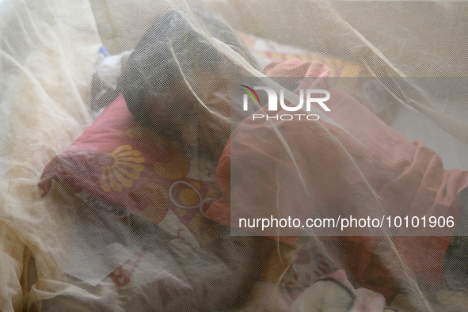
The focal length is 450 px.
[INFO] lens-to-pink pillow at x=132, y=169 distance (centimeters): 67.9
